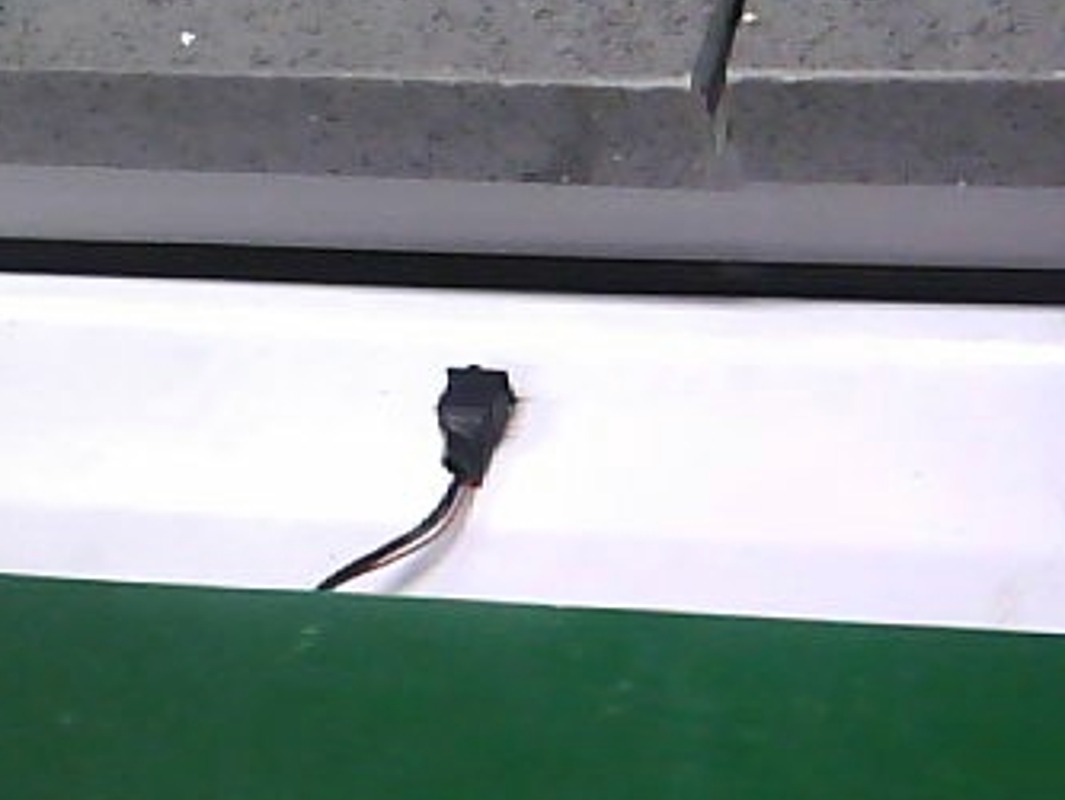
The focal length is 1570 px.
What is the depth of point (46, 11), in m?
0.515
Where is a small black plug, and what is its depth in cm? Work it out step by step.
Position in the image: (474, 411)
Opposite edges: (453, 474), (487, 370)
Size in pixels = √((487 - 453)² + (474 - 370)²) = 109 px
Actual size ≈ 3.7 cm
Distance from the camera = focal length · actual size / size in pixels = 1570 · 3.7 / 109 = 53.3 cm
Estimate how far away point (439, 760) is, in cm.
36.0
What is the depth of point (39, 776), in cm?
37.0
